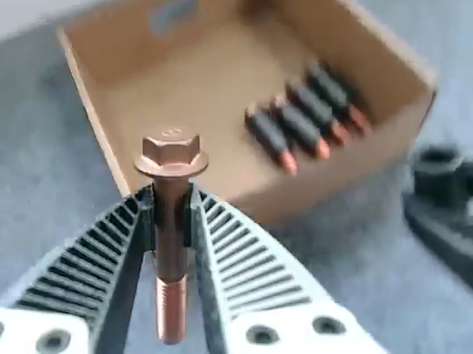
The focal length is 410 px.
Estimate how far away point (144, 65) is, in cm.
36.7
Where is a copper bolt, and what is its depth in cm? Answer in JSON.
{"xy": [172, 157], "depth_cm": 11.6}
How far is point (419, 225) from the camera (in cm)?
14.4
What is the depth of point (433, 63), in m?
0.302
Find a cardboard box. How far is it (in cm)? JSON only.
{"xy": [202, 44], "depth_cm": 36.5}
